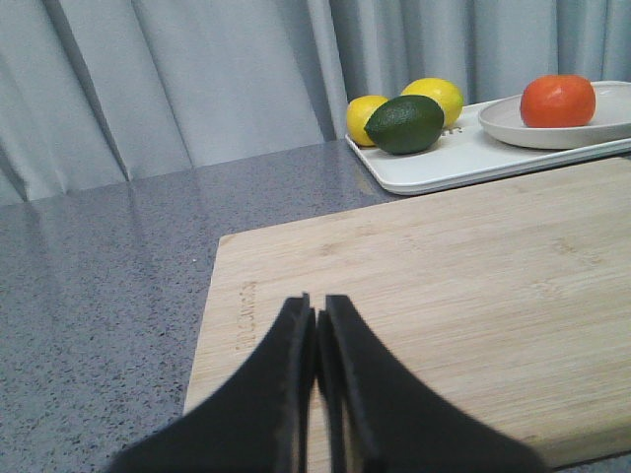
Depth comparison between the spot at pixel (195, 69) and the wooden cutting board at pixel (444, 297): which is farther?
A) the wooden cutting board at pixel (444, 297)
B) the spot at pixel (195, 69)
B
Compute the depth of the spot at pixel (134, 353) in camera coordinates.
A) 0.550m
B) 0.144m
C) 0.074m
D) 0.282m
D
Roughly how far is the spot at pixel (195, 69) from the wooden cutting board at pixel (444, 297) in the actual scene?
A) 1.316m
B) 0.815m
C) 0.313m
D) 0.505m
D
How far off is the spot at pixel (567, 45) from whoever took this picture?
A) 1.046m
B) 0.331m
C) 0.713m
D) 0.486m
C
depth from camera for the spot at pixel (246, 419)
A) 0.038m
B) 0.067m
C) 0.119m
B
